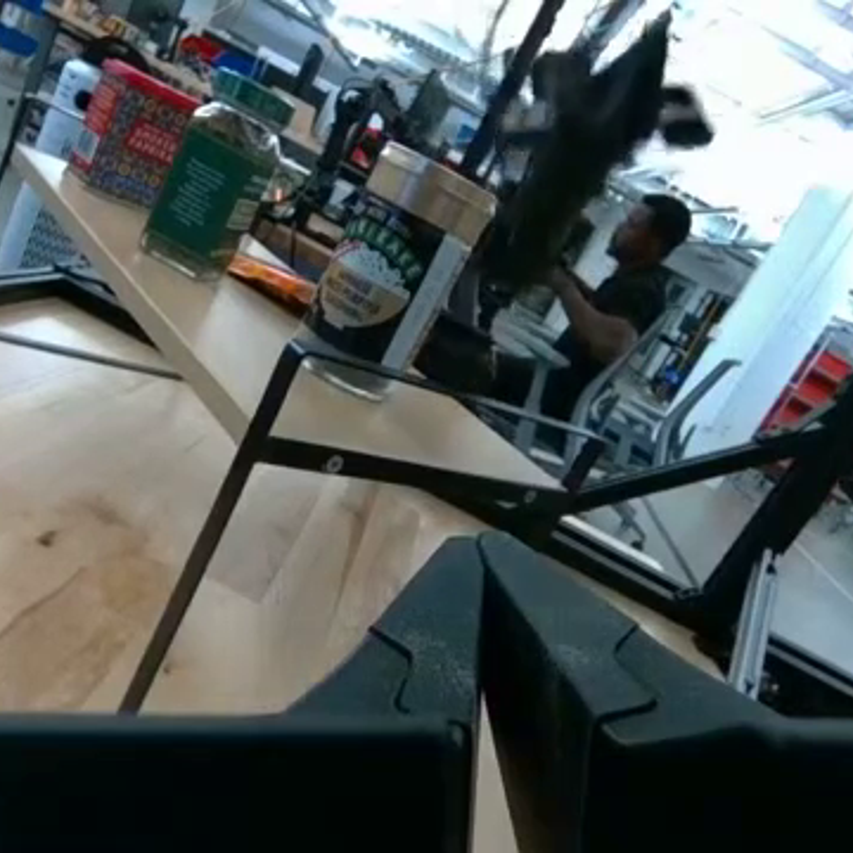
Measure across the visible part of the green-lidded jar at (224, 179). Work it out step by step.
Physical size ~ 4.8 cm
Edges: (175, 157), (259, 195)
Apparent size = sqrt((259 - 175)**2 + (195 - 157)**2) = 92 px
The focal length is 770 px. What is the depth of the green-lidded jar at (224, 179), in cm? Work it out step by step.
Depth = focal length * physical size / apparent size = 770 * 4.8 / 92 = 40.2 cm
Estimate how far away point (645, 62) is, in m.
0.523
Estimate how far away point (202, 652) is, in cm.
38.3
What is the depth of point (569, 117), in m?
0.561
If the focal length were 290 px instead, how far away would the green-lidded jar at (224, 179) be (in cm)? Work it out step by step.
Depth = focal length * physical size / apparent size = 290 * 4.8 / 92 = 15.1 cm
